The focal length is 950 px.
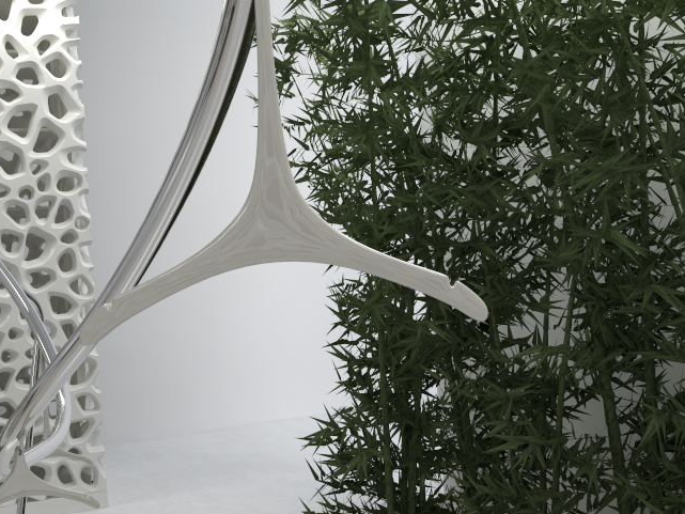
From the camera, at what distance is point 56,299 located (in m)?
6.74

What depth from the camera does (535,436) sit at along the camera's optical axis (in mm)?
2999

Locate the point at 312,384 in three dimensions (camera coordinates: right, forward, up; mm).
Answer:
(-274, 8738, -1167)

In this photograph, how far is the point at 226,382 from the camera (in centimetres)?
842

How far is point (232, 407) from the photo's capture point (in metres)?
8.43

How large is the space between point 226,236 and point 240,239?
16 mm

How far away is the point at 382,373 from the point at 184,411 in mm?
5071

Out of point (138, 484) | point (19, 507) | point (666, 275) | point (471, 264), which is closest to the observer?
point (666, 275)

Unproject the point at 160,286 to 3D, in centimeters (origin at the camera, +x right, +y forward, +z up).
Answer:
(-18, 97, -3)

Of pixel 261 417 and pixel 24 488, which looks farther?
pixel 261 417

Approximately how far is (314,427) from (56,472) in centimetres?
277

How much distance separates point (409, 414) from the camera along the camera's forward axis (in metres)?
3.62

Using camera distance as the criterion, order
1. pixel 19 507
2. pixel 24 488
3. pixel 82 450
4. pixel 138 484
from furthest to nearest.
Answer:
pixel 138 484
pixel 82 450
pixel 19 507
pixel 24 488

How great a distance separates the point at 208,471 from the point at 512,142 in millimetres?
3910

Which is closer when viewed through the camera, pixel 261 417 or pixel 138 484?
pixel 138 484

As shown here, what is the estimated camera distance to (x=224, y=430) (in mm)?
8235

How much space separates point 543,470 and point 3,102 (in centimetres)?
395

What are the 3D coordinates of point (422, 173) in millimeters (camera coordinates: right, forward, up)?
(292, 3443, 304)

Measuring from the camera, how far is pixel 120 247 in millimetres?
8088

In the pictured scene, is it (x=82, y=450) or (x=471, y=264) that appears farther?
(x=82, y=450)

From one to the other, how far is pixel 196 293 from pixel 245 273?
48 centimetres

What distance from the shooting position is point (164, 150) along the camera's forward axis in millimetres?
8257

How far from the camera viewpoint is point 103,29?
809cm
